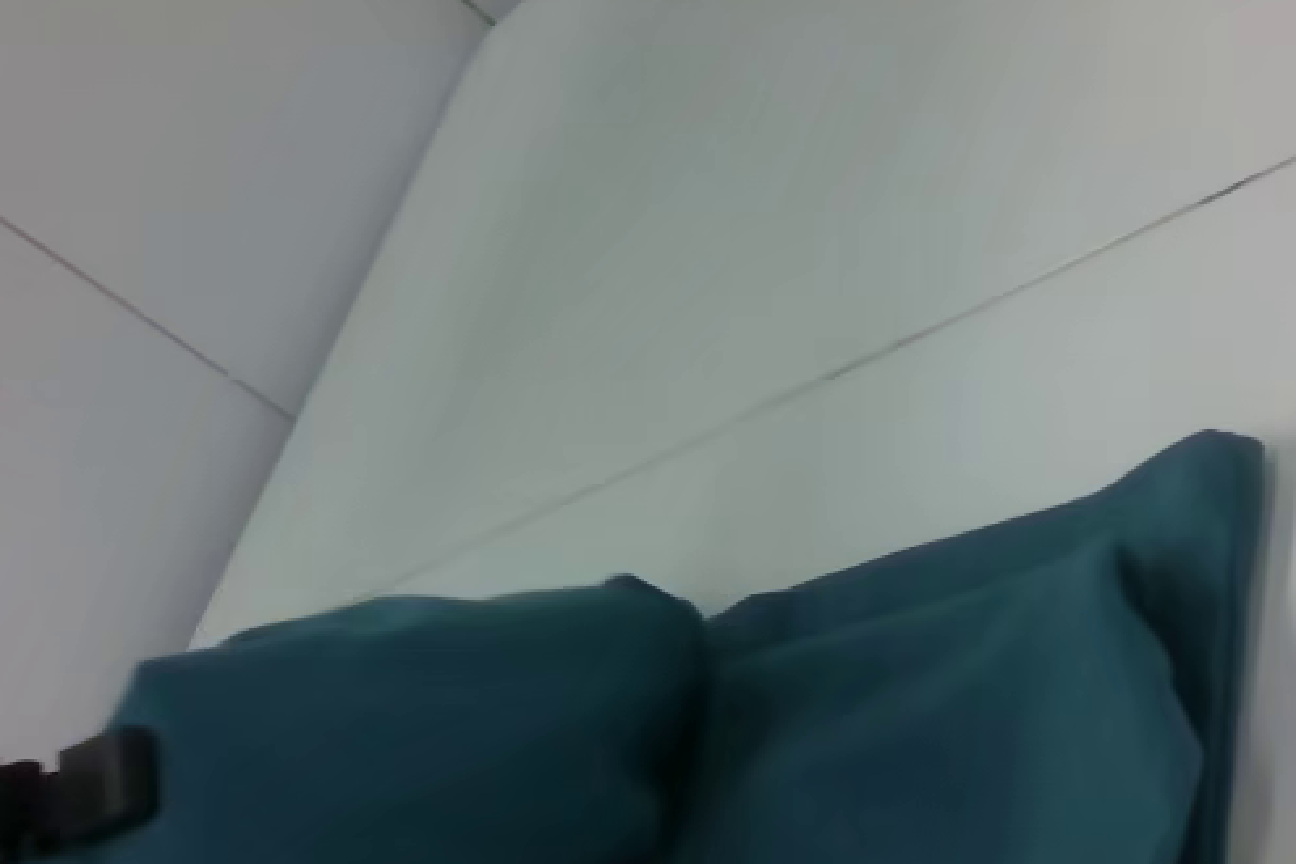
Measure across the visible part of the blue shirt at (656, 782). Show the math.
True size ≈ 23.4 cm
Endpoints: (161, 782), (1231, 782)
Size in the image = 1231 − 161 = 1070 px
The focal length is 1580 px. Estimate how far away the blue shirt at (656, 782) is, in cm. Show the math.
Distance = focal length × true size / size in the image = 1580 × 23.4 / 1070 = 34.6 cm
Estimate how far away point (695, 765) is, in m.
0.447
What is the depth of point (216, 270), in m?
1.052
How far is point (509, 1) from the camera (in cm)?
120.2
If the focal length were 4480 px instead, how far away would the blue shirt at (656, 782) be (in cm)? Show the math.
Distance = focal length × true size / size in the image = 4480 × 23.4 / 1070 = 98.0 cm
